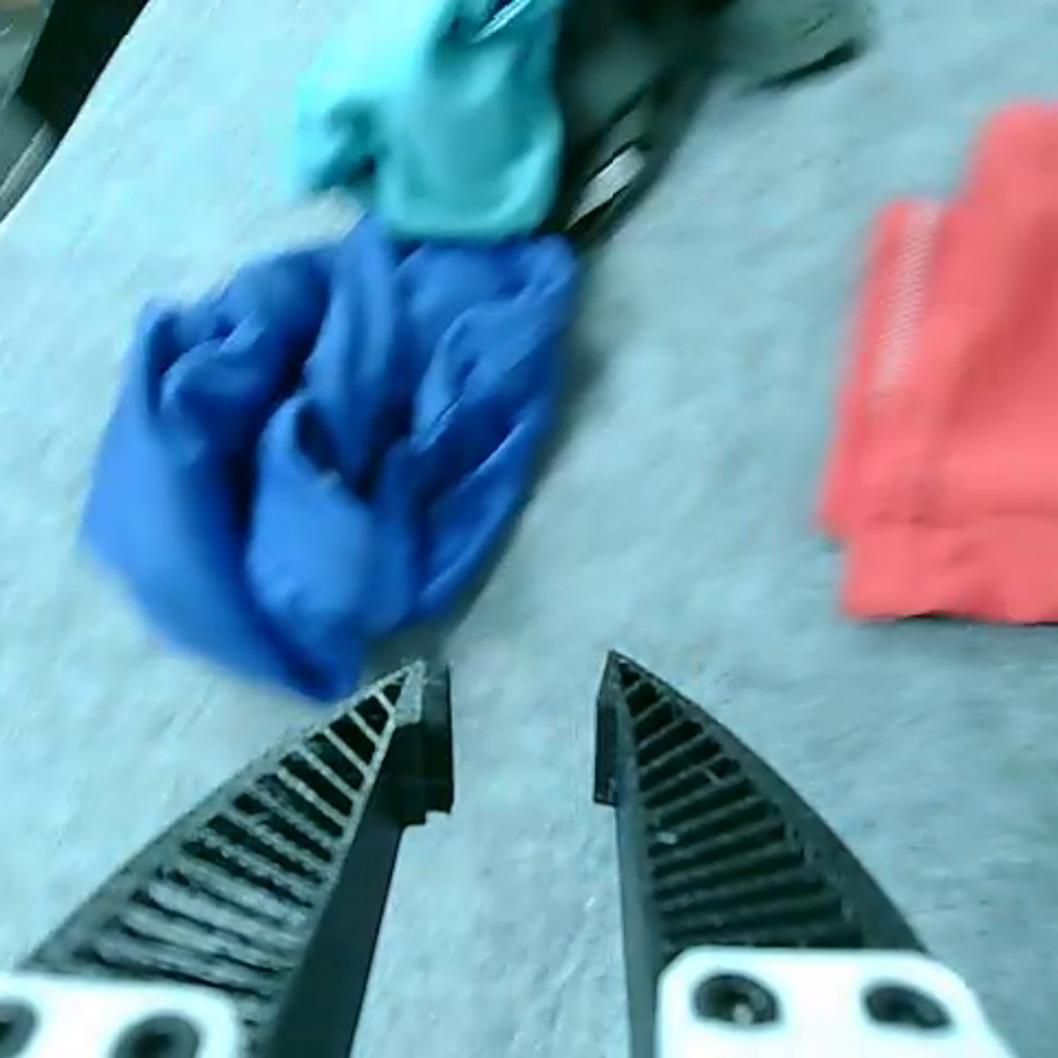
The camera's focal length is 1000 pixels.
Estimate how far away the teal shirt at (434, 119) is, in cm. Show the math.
Actual size ≈ 8.9 cm
Opposite edges: (296, 118), (563, 121)
Apparent size = √((563 − 296)² + (121 − 118)²) = 267 px
Distance from the camera = focal length × actual size / apparent size = 1000 × 8.9 / 267 = 33.3 cm
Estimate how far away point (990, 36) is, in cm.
31.3
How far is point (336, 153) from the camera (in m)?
0.331
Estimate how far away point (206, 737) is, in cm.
35.7
